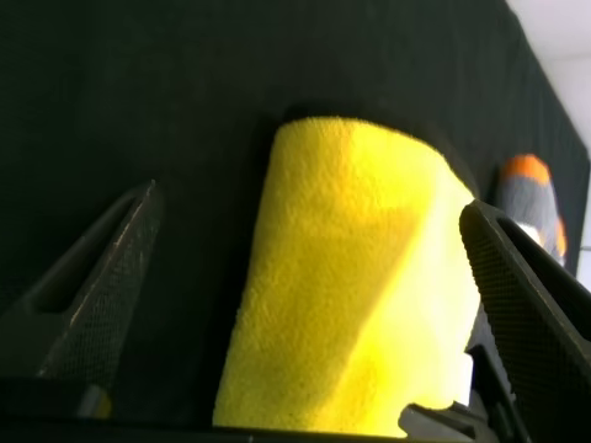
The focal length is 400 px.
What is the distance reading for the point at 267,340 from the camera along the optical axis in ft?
0.441

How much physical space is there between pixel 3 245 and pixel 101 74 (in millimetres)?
55

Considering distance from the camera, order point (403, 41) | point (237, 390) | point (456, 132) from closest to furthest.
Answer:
1. point (237, 390)
2. point (403, 41)
3. point (456, 132)

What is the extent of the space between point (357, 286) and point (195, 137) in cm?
7.6

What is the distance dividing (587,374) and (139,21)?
0.142 m

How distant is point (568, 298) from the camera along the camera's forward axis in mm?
86

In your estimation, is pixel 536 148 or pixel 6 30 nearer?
pixel 6 30

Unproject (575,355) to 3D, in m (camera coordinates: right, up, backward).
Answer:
(0.050, -0.024, -0.074)

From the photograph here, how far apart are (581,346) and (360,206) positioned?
75mm

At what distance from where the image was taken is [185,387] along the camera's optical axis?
14.1cm

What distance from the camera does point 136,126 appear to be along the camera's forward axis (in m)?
0.122

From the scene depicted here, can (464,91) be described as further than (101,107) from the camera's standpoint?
Yes

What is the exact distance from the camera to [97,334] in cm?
7.8

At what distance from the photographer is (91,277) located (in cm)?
7.8

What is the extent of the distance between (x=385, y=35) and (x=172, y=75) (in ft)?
0.472

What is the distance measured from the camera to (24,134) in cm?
9.9

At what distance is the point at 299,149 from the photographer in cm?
14.6

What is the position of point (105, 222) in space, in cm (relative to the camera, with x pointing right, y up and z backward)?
(-4.5, 0.0, -9.2)

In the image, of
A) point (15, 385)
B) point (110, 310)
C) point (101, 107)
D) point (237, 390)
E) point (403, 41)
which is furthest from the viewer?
point (403, 41)

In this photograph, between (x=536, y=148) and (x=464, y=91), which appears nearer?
(x=464, y=91)

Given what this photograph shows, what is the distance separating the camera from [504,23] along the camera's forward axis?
1.233 ft

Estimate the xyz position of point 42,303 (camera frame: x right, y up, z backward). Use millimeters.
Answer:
(-49, -16, -73)

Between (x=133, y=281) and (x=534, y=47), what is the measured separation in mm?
530
